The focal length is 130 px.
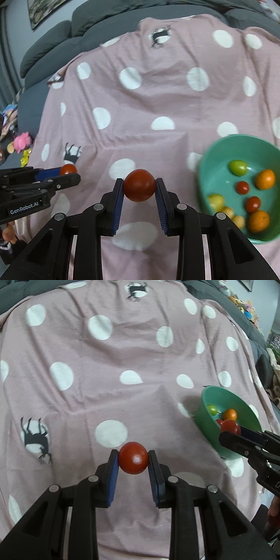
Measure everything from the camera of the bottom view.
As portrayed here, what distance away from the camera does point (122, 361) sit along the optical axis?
0.342 meters

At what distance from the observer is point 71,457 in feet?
0.717

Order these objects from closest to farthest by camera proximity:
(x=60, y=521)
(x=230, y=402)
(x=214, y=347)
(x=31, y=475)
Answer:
(x=60, y=521)
(x=31, y=475)
(x=230, y=402)
(x=214, y=347)

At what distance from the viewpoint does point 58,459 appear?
0.185 m

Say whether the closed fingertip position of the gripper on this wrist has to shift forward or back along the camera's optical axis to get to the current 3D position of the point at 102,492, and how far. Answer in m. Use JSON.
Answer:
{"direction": "back", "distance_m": 0.063}

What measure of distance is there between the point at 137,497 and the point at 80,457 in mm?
127

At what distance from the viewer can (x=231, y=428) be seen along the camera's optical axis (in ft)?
0.406

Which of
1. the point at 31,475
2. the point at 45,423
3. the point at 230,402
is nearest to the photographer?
the point at 31,475

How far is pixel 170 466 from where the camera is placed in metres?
0.233

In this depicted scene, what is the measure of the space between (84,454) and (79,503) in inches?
7.64

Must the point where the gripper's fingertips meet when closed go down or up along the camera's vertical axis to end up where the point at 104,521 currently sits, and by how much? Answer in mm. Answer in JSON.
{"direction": "down", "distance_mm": 109}

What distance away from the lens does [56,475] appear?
7.10 inches

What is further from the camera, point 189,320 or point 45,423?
point 189,320

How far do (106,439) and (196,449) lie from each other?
0.598 feet

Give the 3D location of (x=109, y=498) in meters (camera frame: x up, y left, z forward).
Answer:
(-0.045, 0.017, 0.065)

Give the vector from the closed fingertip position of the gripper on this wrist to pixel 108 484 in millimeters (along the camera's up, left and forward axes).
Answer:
(-4, 13, -58)

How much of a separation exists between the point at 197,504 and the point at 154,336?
0.401 metres

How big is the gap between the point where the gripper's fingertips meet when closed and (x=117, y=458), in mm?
26

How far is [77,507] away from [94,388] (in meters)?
0.291

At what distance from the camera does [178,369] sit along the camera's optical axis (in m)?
0.441

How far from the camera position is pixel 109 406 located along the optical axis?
316 millimetres

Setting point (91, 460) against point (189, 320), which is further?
point (189, 320)

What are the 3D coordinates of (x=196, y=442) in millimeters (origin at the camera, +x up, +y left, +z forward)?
(-46, -116, 250)

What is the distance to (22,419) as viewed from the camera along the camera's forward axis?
0.622ft

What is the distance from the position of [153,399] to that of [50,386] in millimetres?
256

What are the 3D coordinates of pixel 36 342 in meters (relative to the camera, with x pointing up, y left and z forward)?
(0.187, 0.243, 0.199)

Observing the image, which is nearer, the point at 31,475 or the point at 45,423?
the point at 31,475
